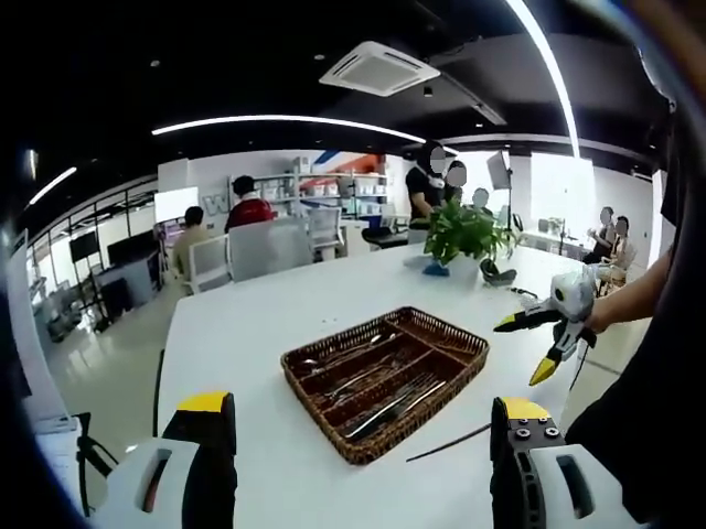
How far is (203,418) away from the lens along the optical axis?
0.07 m

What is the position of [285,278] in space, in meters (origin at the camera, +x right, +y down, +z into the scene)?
(-0.356, -0.022, 0.985)

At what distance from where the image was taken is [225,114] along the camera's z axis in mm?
2325

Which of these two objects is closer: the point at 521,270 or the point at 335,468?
the point at 335,468

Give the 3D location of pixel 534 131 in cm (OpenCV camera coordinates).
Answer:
(340.9, -306.9, 299.2)

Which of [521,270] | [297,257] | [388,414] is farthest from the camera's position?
[297,257]

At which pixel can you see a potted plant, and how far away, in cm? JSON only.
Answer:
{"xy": [463, 234], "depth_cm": 79.4}

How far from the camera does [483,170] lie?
4274mm

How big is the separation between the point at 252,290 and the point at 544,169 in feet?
17.44

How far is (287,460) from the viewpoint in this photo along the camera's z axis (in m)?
0.24

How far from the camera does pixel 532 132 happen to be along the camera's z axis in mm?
3055

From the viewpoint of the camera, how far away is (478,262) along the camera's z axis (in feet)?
2.99

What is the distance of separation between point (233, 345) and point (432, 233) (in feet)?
2.69

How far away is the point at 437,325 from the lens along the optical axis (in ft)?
1.76

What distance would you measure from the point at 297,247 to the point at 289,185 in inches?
137.75

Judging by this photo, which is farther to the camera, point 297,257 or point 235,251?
point 297,257

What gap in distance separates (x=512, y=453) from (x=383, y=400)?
34.0cm

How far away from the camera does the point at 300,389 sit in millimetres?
334
